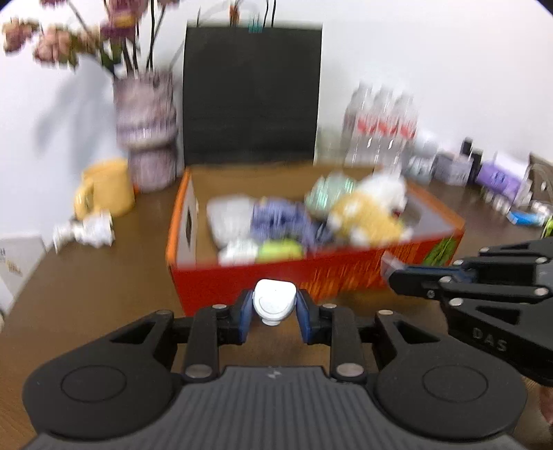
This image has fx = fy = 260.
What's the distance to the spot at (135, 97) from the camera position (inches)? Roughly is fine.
roughly 15 inches
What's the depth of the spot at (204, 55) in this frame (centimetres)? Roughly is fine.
roughly 37 centimetres
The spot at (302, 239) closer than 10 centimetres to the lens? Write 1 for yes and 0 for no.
0
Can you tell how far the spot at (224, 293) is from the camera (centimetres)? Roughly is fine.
roughly 21 centimetres
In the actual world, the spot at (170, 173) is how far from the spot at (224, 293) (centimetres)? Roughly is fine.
roughly 38 centimetres
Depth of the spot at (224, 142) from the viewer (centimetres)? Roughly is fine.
roughly 46 centimetres
